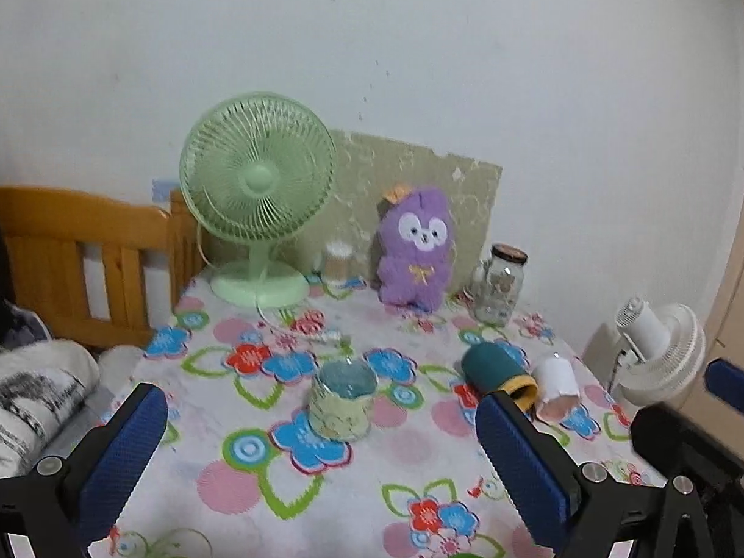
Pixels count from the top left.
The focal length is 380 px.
To drag a cursor across this photo from the green fan to the white cup at (556, 385), which way would you move the mouse, left or right?
=> Right.
Which of the white cup at (556, 385) or the green fan has the larger y coordinate if y increases downward in the image?
=> The white cup.
If a robot asked for the leftmost of the purple plush toy and the green fan picked the purple plush toy, did it make a mistake?
=> Yes.
For the dark teal cup at (495, 370) and the purple plush toy to be equally far from the camera by moving only the dark teal cup at (495, 370), should the dark teal cup at (495, 370) go toward the camera or away from the camera?
=> Away from the camera.
If your gaze crosses the photo side to side and lands on the purple plush toy earlier than the white cup at (556, 385), which edge is it heading toward, right or left?
=> Right.
